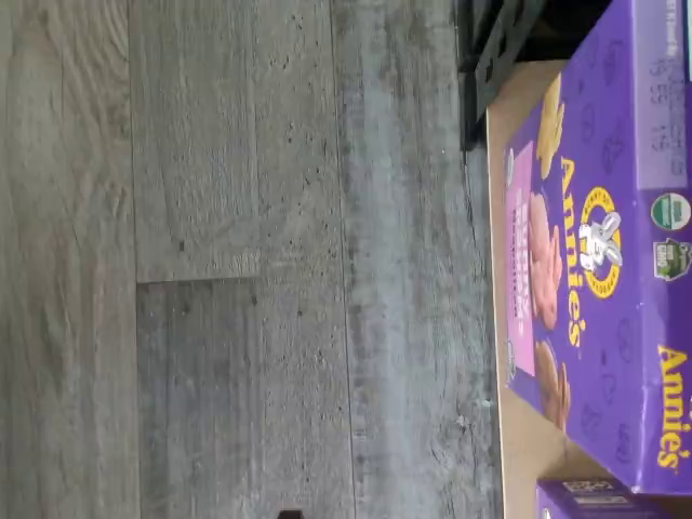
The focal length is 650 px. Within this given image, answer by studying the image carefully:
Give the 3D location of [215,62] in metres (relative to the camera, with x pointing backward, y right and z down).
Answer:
(-0.457, -0.098, -0.146)

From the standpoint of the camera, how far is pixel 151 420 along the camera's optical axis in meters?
0.442

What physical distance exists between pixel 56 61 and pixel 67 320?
0.182 meters

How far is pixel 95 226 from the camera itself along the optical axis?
0.452 meters

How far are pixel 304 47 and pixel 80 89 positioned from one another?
159 millimetres

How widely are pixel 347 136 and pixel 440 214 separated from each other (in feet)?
0.275

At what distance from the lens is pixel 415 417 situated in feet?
1.432

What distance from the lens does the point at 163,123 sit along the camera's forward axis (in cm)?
45.5

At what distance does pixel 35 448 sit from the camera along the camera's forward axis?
0.443 m

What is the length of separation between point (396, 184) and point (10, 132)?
0.272 metres

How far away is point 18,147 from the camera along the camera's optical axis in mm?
457

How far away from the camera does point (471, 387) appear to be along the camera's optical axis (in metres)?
0.437

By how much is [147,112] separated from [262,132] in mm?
81

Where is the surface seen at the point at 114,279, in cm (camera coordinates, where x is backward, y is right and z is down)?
(-44.9, -16.5, 0.6)

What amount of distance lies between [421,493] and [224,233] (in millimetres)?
219

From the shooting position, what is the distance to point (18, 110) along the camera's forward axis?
0.459m

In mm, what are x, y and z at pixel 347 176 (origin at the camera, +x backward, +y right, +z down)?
(-448, -5, -65)

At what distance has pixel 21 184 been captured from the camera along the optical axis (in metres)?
0.455
